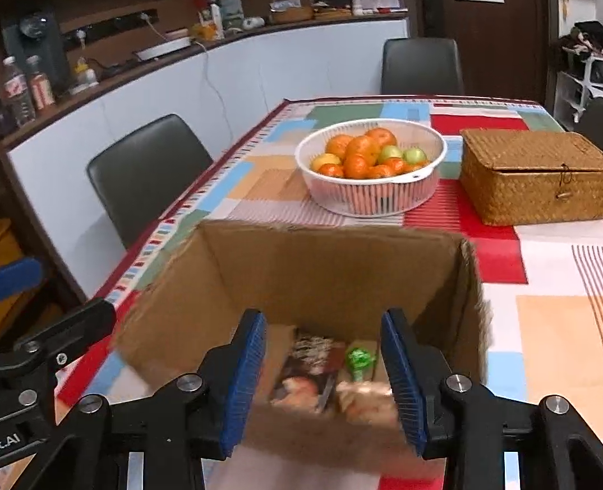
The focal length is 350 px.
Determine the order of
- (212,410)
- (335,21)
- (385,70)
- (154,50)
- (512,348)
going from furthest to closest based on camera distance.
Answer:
(335,21) → (385,70) → (154,50) → (512,348) → (212,410)

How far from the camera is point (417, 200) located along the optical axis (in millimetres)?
497

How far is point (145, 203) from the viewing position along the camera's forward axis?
834 millimetres

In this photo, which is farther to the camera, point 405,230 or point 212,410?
point 405,230

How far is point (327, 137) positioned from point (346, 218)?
201mm

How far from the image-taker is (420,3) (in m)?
1.656

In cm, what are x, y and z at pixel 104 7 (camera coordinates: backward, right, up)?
(-115.6, -96.8, 110.1)

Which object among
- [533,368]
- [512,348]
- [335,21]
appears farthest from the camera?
[335,21]

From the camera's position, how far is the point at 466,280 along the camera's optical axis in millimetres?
217

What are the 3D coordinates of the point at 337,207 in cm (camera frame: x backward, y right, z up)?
(-51.8, 5.5, 5.7)

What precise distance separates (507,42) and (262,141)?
1.914m

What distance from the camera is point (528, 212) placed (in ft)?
1.360

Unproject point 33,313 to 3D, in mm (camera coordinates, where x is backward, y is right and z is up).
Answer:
(-942, -958, -256)

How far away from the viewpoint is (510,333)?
308 millimetres

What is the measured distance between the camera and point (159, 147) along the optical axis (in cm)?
87.9

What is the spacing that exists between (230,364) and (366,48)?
6.179 ft

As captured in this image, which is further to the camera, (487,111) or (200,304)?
(487,111)

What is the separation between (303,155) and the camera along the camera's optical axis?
0.578 metres

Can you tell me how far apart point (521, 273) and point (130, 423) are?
0.430 meters

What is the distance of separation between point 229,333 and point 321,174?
0.276 m

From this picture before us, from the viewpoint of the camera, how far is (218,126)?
61.09 inches

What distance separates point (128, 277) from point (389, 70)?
4.641 feet

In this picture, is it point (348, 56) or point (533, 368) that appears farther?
point (348, 56)
